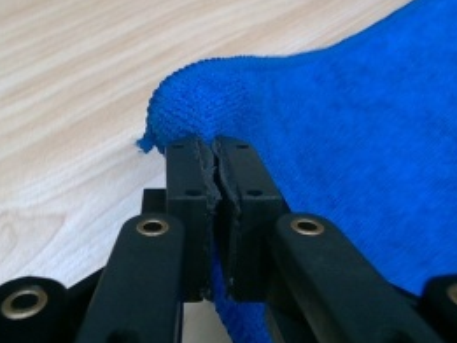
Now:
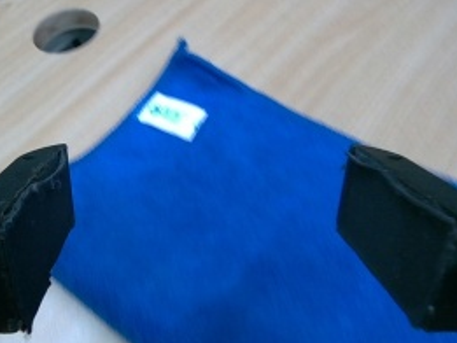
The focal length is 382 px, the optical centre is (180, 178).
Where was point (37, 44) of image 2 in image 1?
out of view
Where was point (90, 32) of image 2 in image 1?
out of view
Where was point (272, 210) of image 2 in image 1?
out of view
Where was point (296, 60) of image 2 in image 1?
out of view
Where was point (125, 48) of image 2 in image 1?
out of view
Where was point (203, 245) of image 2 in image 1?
out of view
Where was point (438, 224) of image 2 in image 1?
on the gripper
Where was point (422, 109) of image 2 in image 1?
out of view
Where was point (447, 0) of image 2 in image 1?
out of view
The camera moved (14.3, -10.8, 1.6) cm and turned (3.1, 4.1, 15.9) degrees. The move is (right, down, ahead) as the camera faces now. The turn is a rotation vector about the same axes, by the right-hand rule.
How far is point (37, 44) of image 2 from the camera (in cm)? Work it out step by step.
Match in image 1: out of view, so can't triangulate
Estimated depth ≈ 28.0 cm
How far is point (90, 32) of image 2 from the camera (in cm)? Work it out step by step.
Match in image 1: out of view, so can't triangulate
Estimated depth ≈ 29.2 cm
